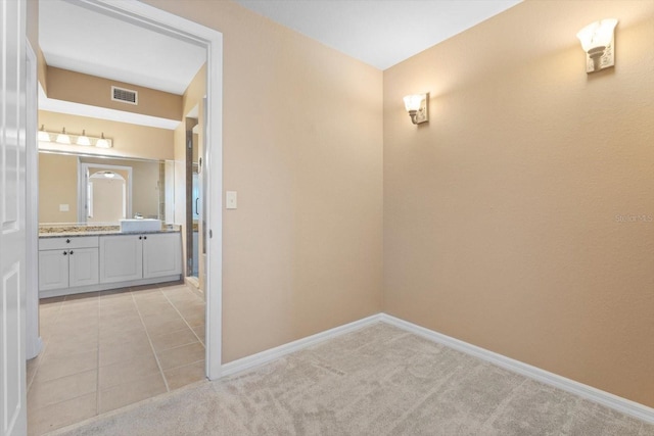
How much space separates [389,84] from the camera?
2.95m

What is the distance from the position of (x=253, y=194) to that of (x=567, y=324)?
2.27 meters

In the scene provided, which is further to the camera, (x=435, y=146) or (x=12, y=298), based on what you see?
(x=435, y=146)

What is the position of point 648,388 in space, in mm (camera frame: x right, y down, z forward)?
(1763, 936, 1591)

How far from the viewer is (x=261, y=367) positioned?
2.11 m

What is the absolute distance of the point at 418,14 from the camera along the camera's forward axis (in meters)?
2.15

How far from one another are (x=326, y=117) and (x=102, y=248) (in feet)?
12.0

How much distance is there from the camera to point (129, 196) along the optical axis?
4.62 meters

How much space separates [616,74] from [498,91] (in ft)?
2.08

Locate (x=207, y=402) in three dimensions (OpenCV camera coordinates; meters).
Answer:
(-0.70, 1.10, 1.72)

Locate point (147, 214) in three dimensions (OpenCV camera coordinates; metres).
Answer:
(-2.96, -0.05, 4.79)

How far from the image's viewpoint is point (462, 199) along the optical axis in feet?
7.77

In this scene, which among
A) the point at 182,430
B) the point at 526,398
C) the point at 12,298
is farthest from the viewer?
the point at 526,398

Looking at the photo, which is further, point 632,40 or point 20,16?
point 632,40

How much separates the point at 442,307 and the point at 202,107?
3417 mm

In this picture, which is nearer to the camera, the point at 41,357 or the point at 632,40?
the point at 632,40

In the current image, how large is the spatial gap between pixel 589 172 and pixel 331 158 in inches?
70.7

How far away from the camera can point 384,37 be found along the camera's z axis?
2434 millimetres

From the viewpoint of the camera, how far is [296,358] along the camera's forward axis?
2227mm

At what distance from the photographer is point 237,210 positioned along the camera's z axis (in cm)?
207

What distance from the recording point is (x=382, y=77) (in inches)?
119

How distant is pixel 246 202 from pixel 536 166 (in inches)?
80.0

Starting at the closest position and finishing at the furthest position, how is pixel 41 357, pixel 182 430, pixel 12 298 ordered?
pixel 12 298, pixel 182 430, pixel 41 357
